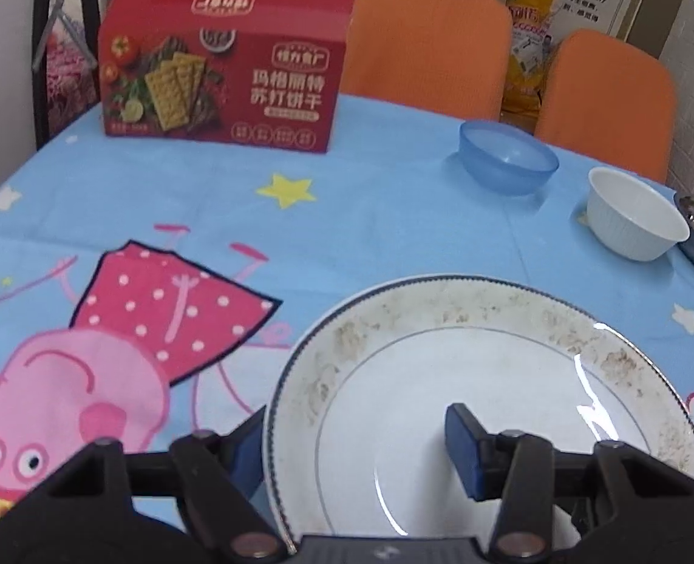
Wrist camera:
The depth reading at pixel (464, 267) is 31.3 cm.
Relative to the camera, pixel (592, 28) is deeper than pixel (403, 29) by 29.2 cm.
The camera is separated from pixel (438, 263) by 31.2 cm.
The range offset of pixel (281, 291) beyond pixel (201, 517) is 20.4 cm.
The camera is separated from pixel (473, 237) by 34.2 cm.
